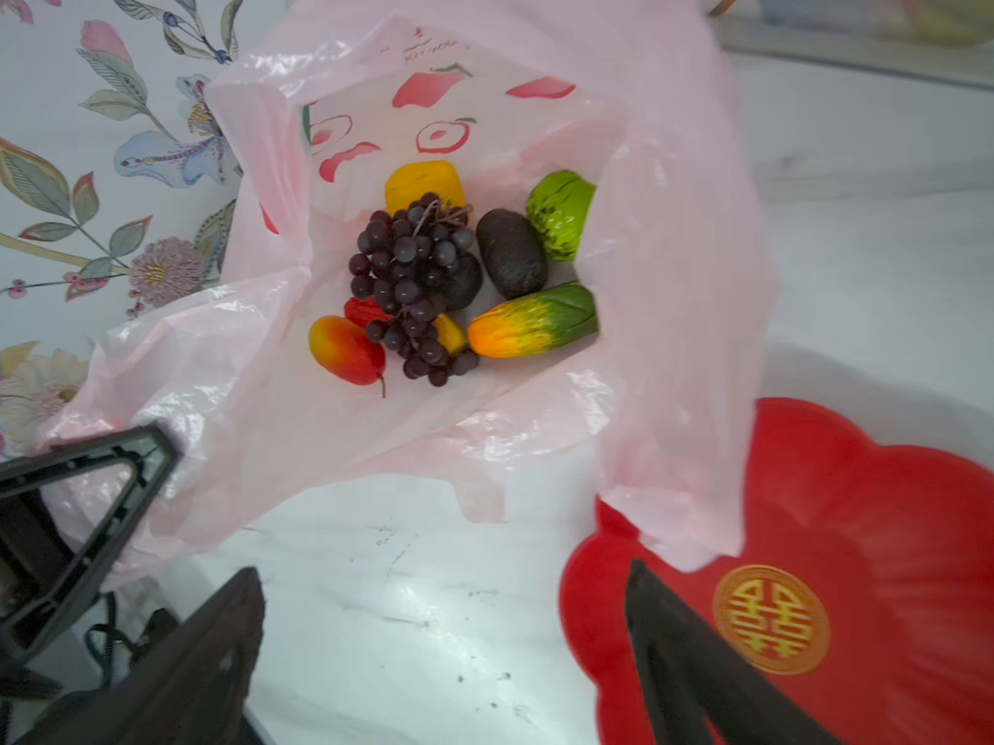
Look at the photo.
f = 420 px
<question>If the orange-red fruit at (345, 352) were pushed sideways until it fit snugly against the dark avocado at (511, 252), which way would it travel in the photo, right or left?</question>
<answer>right</answer>
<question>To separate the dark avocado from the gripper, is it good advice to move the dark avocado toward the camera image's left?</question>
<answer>no</answer>
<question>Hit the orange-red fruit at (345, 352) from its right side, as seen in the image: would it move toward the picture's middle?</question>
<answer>no</answer>
